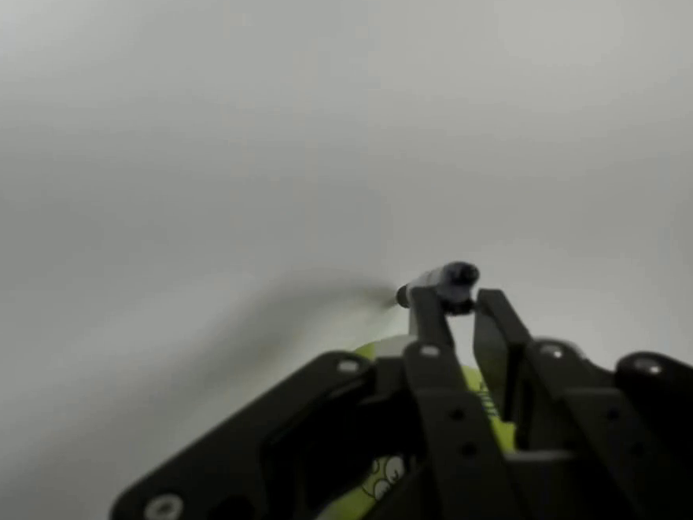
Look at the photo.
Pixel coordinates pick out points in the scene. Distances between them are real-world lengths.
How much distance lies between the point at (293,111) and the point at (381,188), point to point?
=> 59 mm
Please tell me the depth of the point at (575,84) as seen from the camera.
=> 363 mm
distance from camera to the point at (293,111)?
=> 226 mm
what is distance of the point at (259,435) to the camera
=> 99 mm
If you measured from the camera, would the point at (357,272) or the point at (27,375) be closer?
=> the point at (27,375)
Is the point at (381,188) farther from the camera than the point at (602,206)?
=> no
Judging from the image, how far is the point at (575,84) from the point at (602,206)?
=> 98 mm
